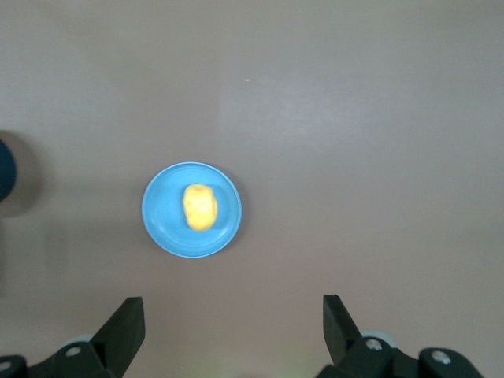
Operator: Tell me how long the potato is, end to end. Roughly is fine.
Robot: 9 centimetres
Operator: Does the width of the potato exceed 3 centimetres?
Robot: Yes
